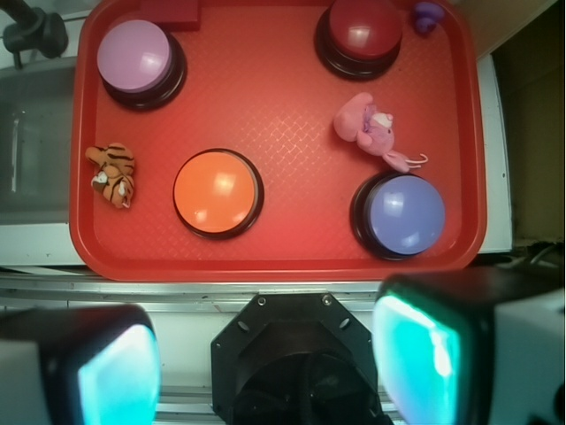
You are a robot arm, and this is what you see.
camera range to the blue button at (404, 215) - 25 centimeters
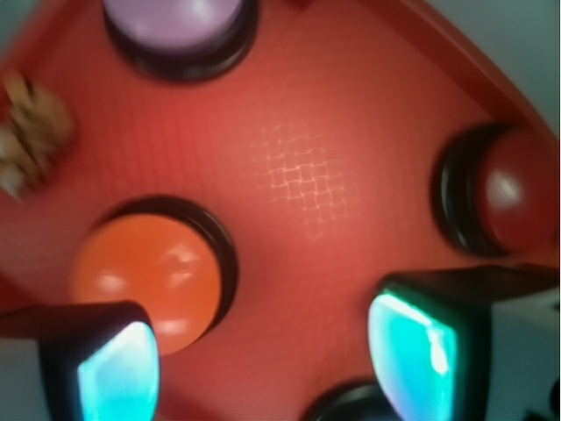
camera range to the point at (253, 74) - 16 centimeters
